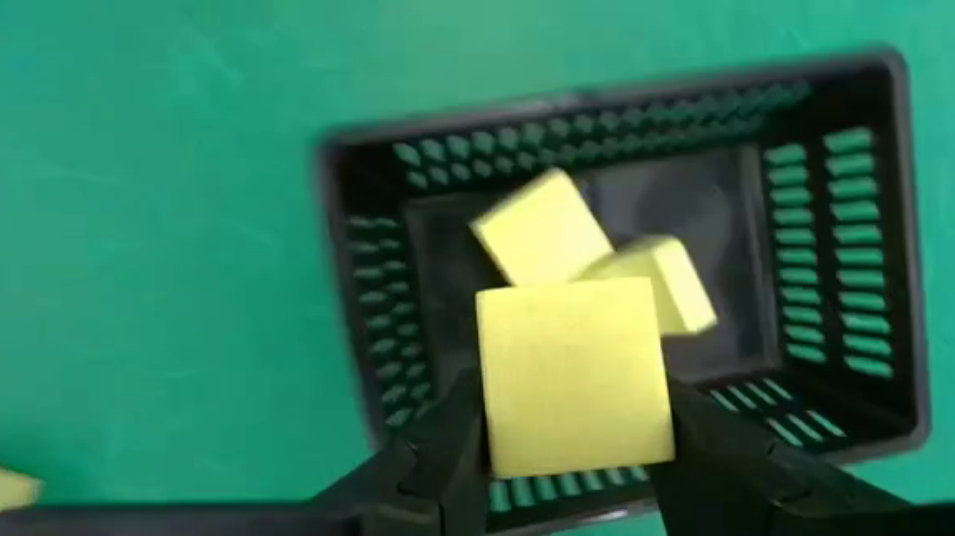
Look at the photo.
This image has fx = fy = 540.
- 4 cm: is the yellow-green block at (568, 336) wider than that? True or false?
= False.
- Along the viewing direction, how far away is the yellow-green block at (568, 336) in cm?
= 7.9
